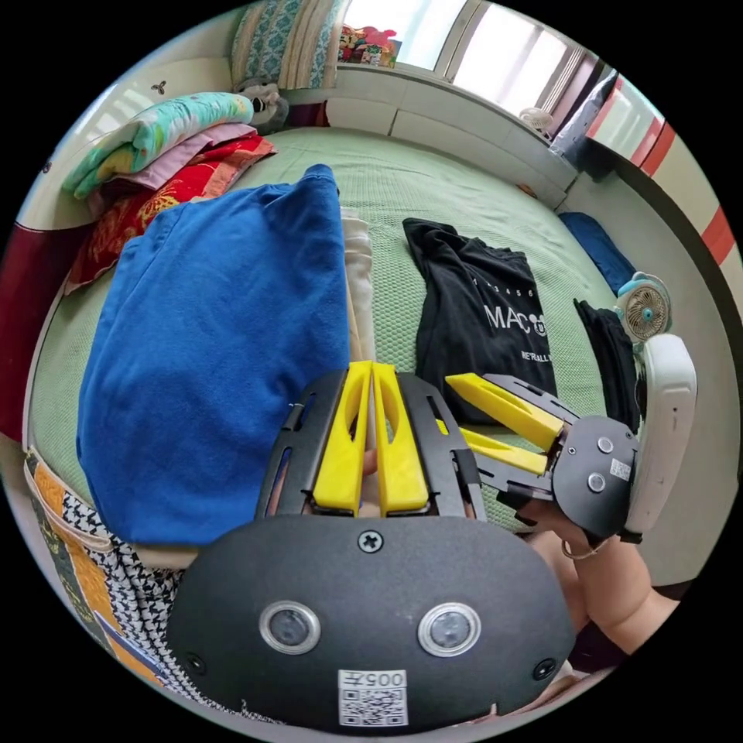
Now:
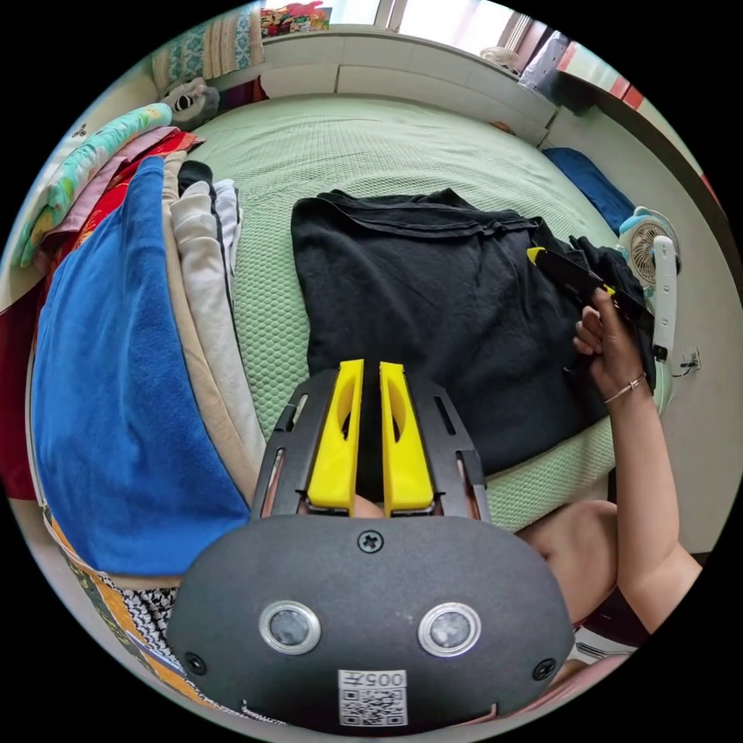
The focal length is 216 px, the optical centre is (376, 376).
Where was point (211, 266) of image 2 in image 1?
[368, 278]
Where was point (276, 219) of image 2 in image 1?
[372, 253]
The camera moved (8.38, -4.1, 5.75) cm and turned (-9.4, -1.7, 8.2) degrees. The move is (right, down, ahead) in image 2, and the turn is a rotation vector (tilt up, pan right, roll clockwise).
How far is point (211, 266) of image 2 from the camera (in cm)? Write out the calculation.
Match in image 1: (368, 278)
Lens distortion: too large to triangulate
Depth ≈ 9.8 cm
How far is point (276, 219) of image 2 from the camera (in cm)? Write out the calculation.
Match in image 1: (372, 253)
Lens distortion: too large to triangulate
Depth ≈ 18.7 cm
